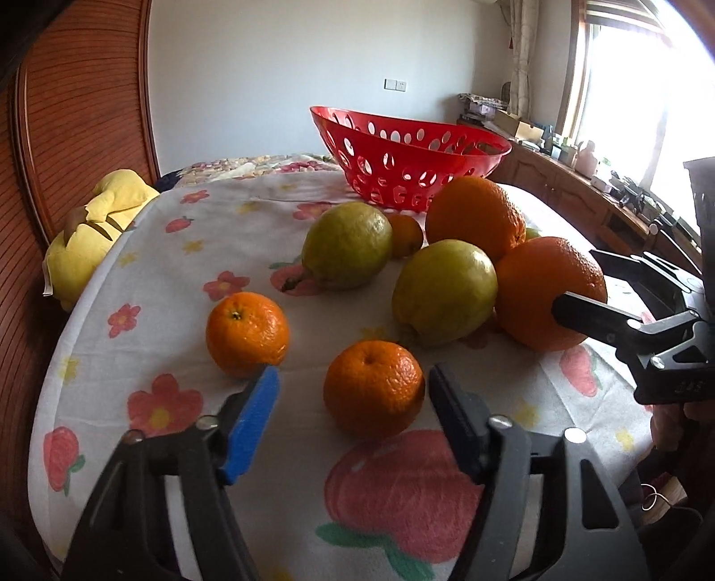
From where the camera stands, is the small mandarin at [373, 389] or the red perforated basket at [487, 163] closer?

the small mandarin

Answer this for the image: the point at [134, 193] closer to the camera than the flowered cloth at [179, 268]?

no

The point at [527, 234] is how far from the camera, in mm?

203 millimetres

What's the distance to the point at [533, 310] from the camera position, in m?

0.137 metres

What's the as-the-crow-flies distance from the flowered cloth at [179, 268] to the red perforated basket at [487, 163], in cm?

29.9 centimetres

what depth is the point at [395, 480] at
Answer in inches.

4.2 inches

